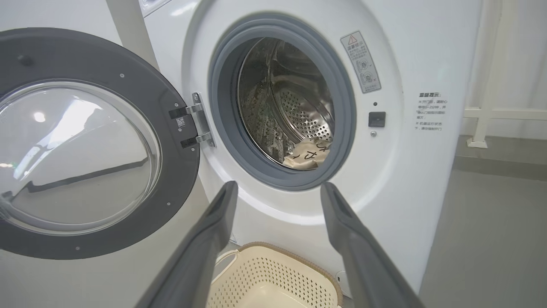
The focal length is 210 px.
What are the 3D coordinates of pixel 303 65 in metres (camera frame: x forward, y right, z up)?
(0.701, 0.106, 0.349)

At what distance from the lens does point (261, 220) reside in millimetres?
580

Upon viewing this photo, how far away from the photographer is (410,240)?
348 millimetres

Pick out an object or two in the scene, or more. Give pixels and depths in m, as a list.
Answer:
- clothes (309,156): 0.533 m
- grey-blue gasket (222,116): 0.515 m

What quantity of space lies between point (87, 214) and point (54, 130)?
0.19m

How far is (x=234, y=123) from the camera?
55.4cm

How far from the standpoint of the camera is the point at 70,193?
41.1cm

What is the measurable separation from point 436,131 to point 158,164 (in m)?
0.53

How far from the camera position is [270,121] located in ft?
2.66

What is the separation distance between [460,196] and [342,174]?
735 millimetres

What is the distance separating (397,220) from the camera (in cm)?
34.6

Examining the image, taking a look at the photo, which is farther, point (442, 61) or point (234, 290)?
point (234, 290)

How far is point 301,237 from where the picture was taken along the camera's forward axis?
1.671ft

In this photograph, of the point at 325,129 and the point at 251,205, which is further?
the point at 325,129

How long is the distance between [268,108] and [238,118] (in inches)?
10.85

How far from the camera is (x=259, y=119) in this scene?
0.78 m

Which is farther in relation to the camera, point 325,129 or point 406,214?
point 325,129

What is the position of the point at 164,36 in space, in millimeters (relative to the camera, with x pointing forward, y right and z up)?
(463, -239, 297)
